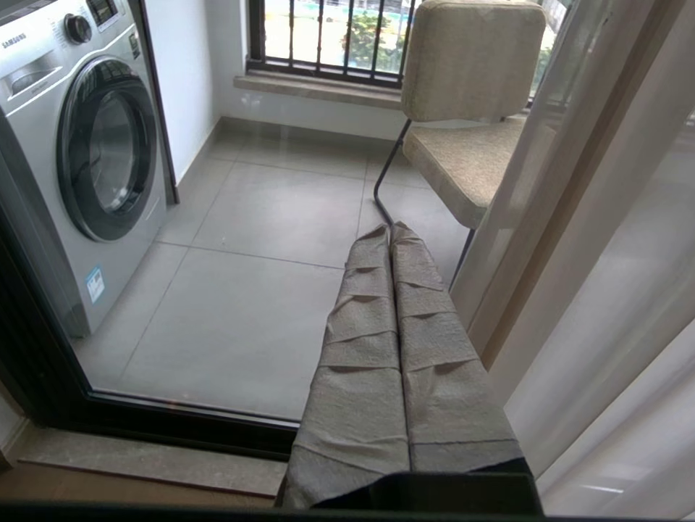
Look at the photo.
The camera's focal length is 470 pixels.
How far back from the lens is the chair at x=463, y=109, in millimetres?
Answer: 1665 millimeters
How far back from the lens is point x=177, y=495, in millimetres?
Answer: 1012 millimeters
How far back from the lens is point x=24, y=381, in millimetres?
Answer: 1005 millimeters
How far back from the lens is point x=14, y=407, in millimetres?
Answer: 1048 millimeters
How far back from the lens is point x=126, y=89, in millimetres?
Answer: 1212 millimeters
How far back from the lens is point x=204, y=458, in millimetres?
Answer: 1075 millimeters
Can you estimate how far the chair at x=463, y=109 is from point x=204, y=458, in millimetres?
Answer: 1373 millimeters
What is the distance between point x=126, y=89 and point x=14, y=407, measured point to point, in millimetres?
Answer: 809 millimeters
